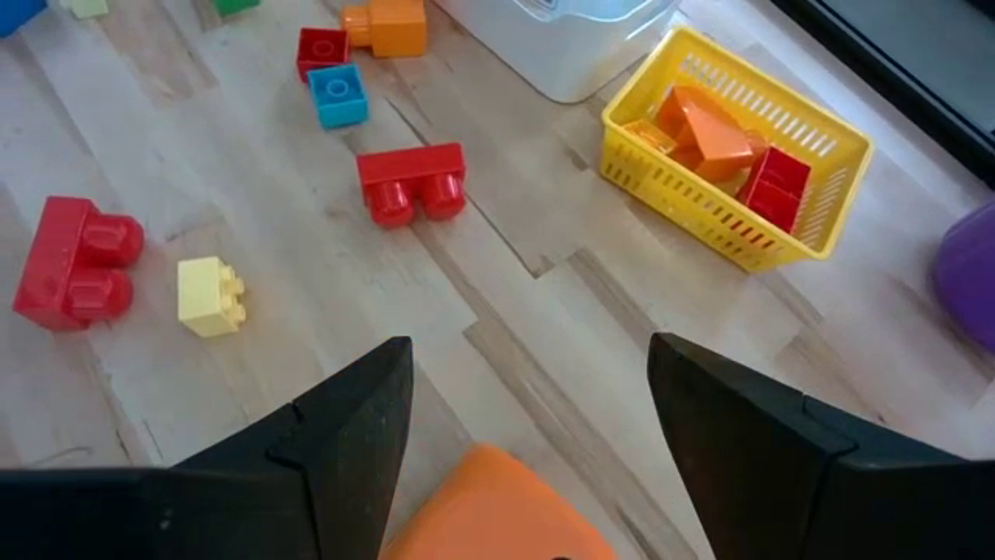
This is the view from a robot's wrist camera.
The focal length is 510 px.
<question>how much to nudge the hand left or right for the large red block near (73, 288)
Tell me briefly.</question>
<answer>Just about 219 mm left.</answer>
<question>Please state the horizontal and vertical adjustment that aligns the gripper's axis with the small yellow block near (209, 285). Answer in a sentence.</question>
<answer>In gripper coordinates, pointing the fingers straight at the small yellow block near (209, 285) calls for a shift of 155 mm left and 38 mm down.</answer>
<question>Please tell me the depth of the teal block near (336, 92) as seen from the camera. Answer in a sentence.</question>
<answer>The camera is 333 mm from the teal block near (336, 92).</answer>
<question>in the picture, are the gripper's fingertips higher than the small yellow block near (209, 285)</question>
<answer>No.</answer>
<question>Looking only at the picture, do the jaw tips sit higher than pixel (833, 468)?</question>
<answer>Yes.</answer>
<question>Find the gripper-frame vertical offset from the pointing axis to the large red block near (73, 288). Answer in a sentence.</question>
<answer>The up/down move of the end effector in its own frame that lines it up with the large red block near (73, 288) is 37 mm down.</answer>
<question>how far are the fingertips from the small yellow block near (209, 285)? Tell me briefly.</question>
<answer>213 mm from the fingertips.</answer>
